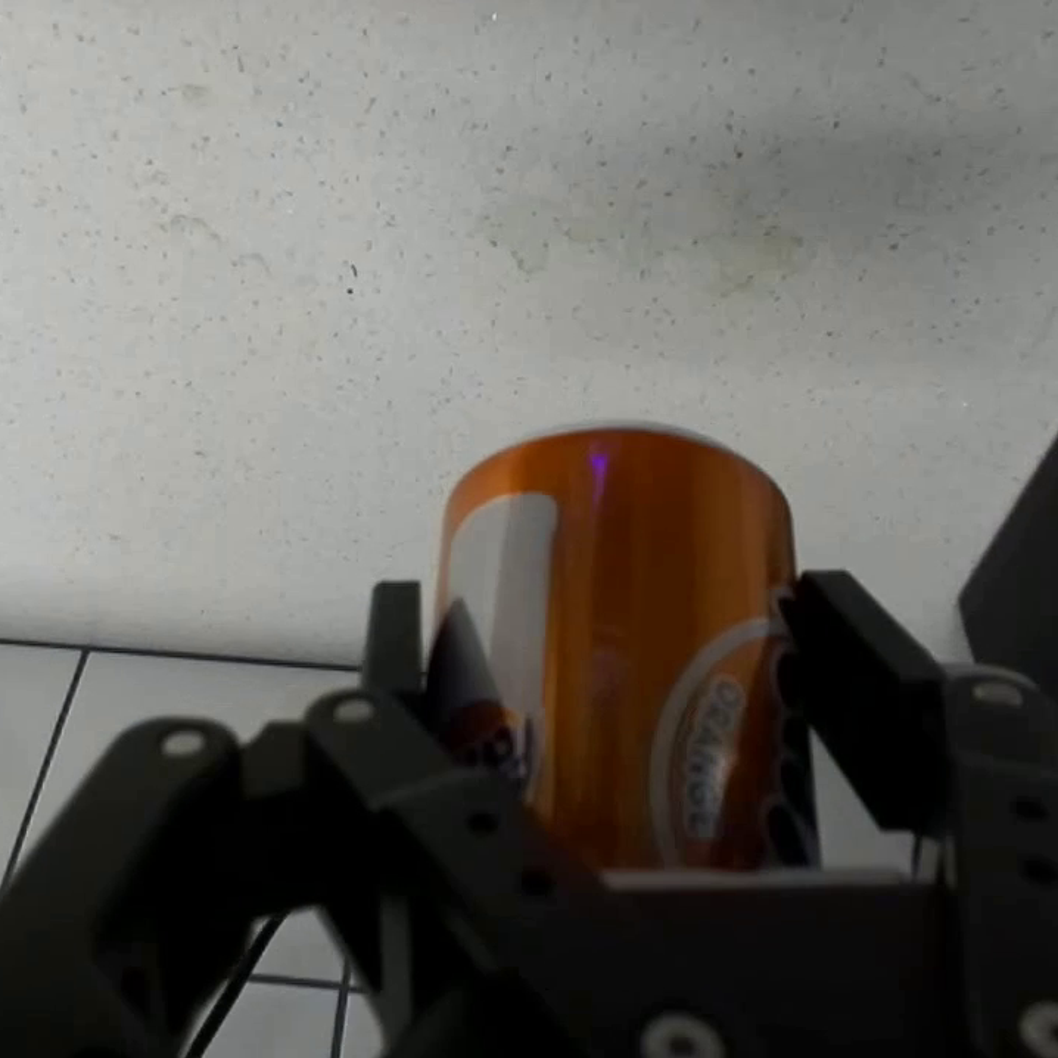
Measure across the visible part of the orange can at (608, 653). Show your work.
Physical size ≈ 4.3 cm
Edge pixels: (487, 662), (790, 640)
Apparent size = √((790 − 487)² + (662 − 640)²) = 304 px
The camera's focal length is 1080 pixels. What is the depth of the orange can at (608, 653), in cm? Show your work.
Depth = focal length × physical size / apparent size = 1080 × 4.3 / 304 = 15.3 cm
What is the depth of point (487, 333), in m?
0.483
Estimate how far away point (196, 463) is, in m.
0.570
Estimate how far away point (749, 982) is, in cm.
8.5
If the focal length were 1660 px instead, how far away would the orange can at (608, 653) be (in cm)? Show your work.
Depth = focal length × physical size / apparent size = 1660 × 4.3 / 304 = 23.5 cm
